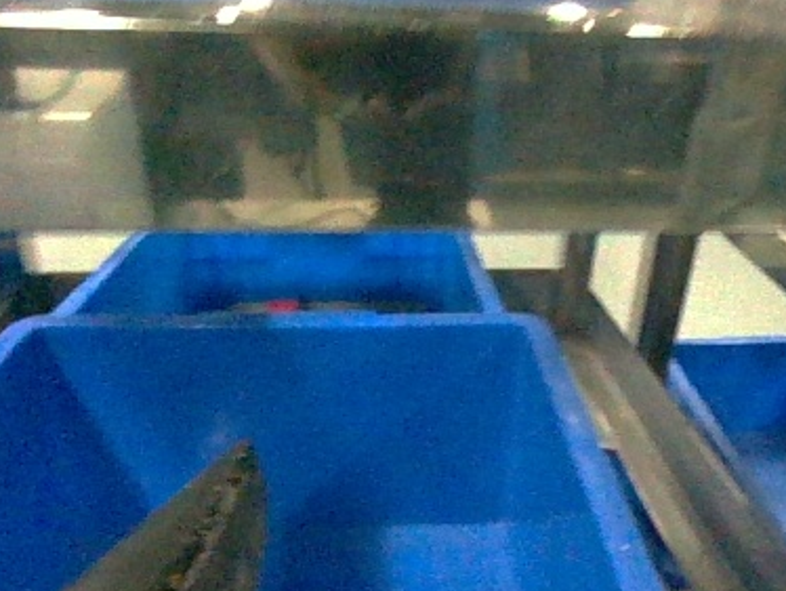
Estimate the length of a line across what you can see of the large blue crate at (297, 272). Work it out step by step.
Real span ~ 32.3 cm
Edges: (95, 274), (484, 272)
Apparent span = sqrt((484 - 95)**2 + (274 - 272)**2) = 389 px
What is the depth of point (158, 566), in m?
0.075
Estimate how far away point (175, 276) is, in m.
0.931
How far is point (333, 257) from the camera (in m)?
1.024
